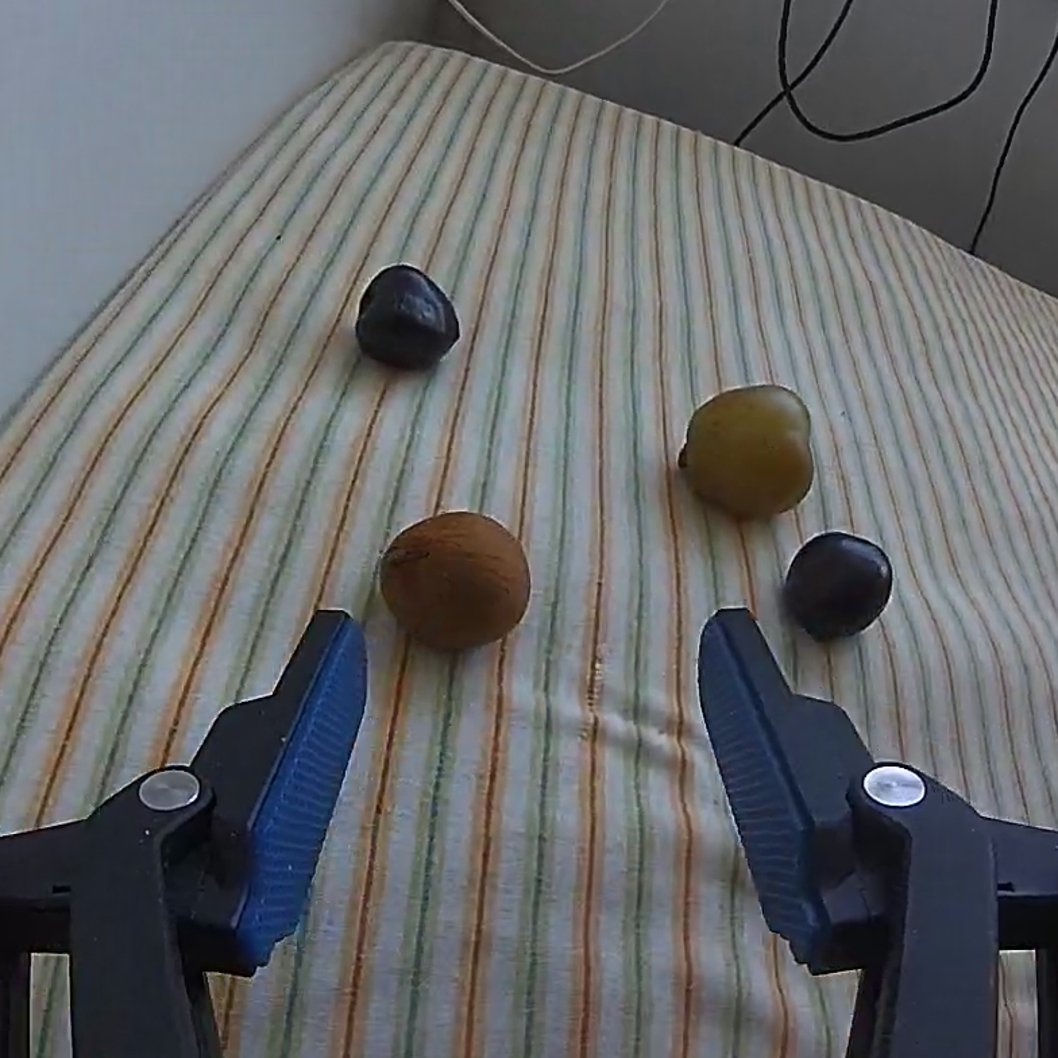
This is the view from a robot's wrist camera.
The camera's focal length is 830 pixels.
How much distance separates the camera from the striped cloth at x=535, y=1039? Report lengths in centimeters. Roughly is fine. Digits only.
10

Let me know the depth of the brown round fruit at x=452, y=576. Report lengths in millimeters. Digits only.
141

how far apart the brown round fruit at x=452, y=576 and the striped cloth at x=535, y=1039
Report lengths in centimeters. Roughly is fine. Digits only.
8

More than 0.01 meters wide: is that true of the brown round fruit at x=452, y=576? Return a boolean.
true

